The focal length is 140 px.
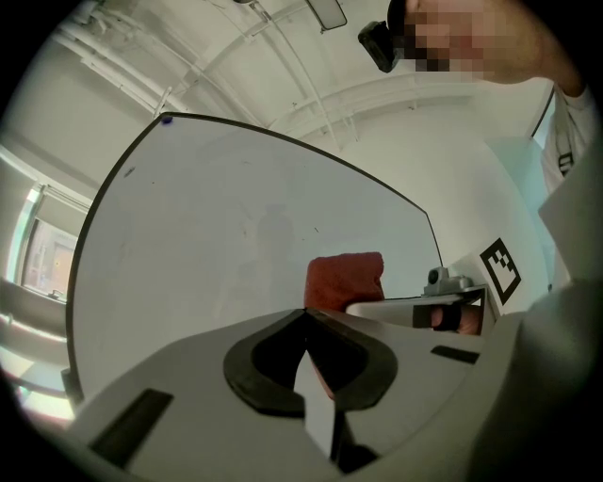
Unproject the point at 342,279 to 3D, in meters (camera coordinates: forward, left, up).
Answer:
(0.124, -0.038, -0.036)

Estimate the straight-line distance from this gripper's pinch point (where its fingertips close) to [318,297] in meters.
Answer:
0.022

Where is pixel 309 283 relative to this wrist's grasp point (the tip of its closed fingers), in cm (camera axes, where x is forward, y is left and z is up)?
(2.7, -0.1, 1.0)

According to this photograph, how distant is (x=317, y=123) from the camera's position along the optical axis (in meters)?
1.579

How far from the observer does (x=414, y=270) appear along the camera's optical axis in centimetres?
39.6

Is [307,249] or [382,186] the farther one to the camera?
[382,186]

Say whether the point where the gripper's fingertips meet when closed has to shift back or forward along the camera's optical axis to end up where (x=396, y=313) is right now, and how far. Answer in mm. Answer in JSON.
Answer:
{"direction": "back", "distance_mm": 21}

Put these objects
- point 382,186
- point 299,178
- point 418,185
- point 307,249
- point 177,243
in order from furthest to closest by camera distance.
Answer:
point 418,185 > point 382,186 > point 299,178 > point 307,249 > point 177,243

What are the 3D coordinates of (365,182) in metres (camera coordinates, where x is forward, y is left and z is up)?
(0.453, -0.225, 0.201)

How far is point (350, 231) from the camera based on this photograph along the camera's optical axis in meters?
0.321

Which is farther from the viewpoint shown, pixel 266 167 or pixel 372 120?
pixel 372 120

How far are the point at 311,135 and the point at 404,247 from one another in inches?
85.50

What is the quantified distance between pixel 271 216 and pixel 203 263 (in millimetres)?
132

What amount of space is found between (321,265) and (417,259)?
0.509 m

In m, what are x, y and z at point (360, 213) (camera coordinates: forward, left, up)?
(0.366, -0.162, 0.072)

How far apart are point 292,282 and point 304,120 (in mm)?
2136

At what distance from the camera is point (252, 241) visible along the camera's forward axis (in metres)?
0.217

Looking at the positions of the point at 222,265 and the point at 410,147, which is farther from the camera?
the point at 410,147

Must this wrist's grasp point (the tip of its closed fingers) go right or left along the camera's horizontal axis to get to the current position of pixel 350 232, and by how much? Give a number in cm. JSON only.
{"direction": "right", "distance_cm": 10.9}

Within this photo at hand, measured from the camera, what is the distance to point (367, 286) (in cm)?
11.6

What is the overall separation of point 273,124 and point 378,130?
1.327 metres

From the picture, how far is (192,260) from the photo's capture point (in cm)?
16.9

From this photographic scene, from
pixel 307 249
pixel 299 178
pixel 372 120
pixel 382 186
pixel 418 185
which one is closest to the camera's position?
pixel 307 249

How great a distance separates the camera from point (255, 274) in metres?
0.201

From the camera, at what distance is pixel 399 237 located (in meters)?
0.424

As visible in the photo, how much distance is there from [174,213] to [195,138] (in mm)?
195

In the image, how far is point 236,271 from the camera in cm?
19.1
